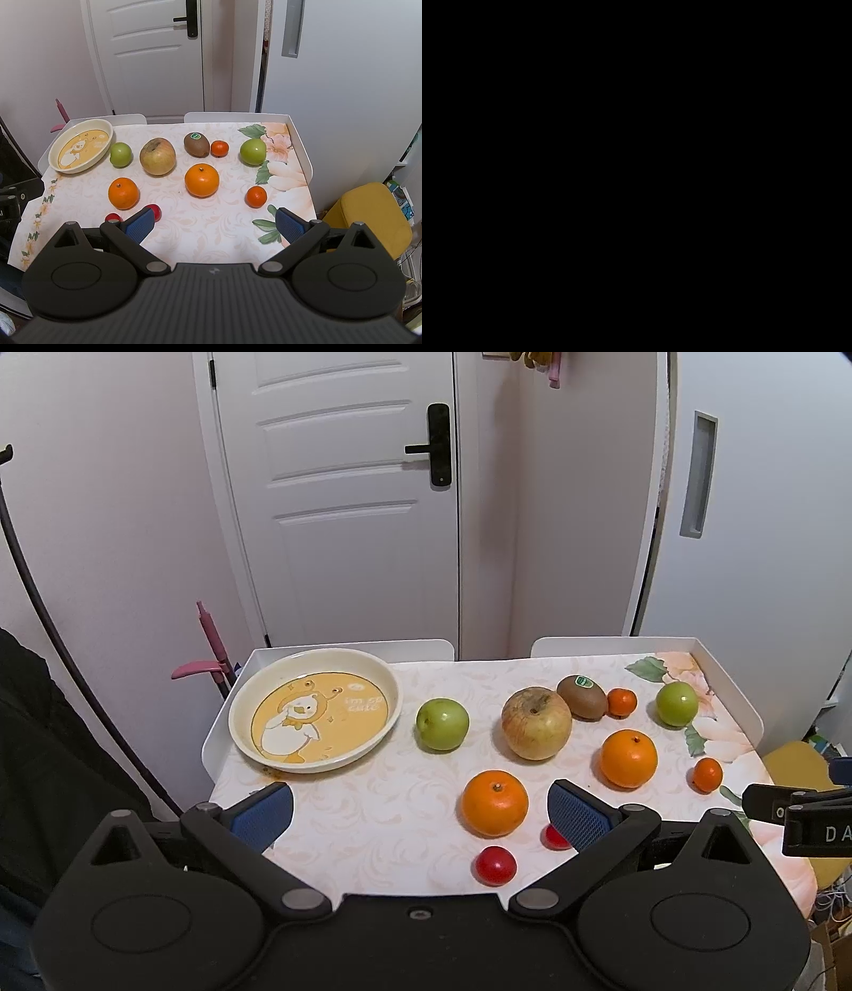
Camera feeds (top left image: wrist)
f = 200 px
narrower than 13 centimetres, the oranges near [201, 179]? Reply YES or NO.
YES.
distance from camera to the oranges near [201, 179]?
Looks like 33.2 centimetres.
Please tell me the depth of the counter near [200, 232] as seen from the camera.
Roughly 30.9 centimetres from the viewpoint.
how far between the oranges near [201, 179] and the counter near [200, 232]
Somewhere around 8.9 centimetres.
